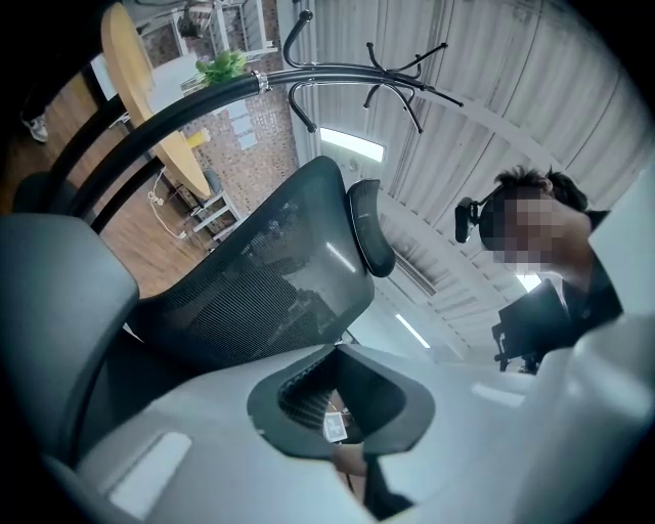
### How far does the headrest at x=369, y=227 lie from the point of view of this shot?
18.5 in.

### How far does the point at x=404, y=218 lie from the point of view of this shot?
87.2 in.

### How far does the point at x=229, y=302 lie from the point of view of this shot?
8.8 in.

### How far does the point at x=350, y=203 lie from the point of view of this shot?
14.7 in.

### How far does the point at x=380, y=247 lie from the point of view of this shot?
20.6 in.

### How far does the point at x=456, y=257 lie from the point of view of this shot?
72.7 in.

